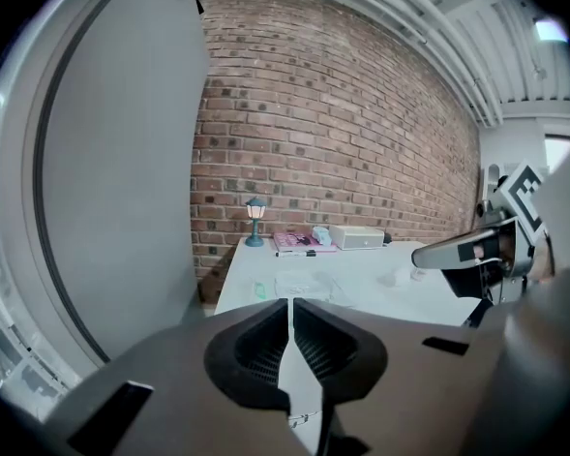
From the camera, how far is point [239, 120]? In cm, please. 51.7 centimeters
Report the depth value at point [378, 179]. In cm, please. 71.6 centimeters
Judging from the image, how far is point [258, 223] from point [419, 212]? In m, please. 1.144 meters
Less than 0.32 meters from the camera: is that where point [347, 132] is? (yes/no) no
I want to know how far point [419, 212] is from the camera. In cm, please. 85.8 centimeters
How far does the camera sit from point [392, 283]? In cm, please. 33.7 centimeters
